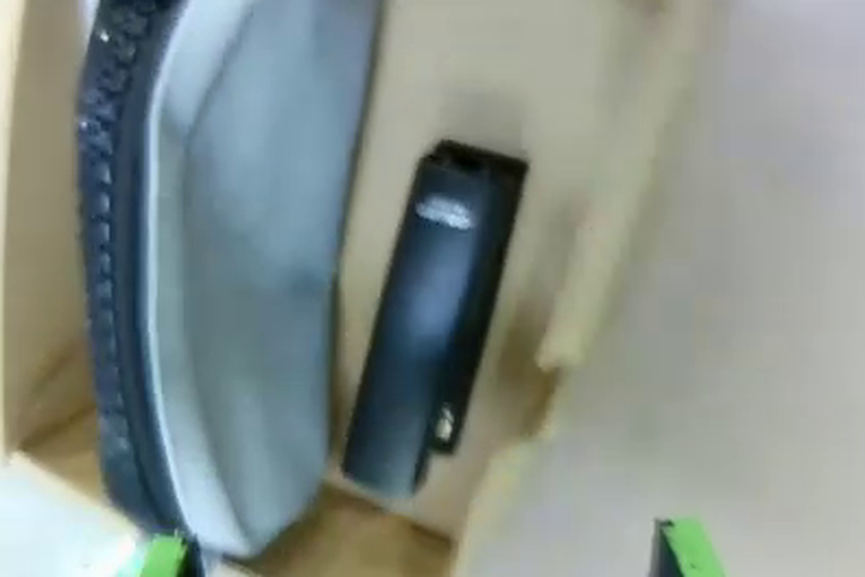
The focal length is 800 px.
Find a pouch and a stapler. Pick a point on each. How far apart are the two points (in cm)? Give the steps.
Pouch: at (232, 300), depth ≈ 24.1 cm
Stapler: at (429, 322), depth ≈ 23.7 cm
Difference across the image ≈ 6.0 cm
Depth difference = 24.1 - 23.7 = 0.4 cm
Distance = sqrt(difference across the image^2 + depth difference^2) = sqrt(6.0^2 + 0.4^2) = 6.0 cm
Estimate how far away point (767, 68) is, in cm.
21.7
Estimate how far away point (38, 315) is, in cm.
28.2
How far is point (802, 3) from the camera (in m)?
0.205
